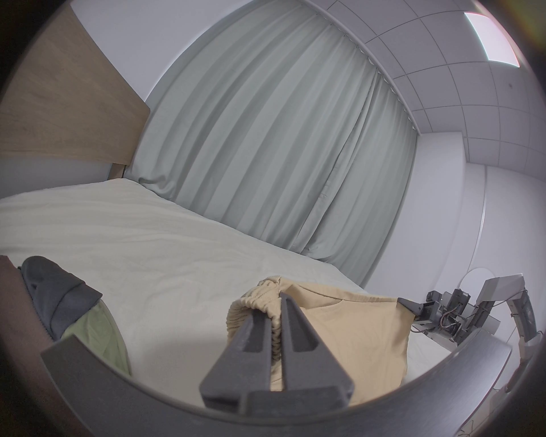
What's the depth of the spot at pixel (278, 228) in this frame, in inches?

About 47.8 inches.

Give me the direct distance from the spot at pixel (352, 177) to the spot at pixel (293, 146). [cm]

About 66.3 centimeters.

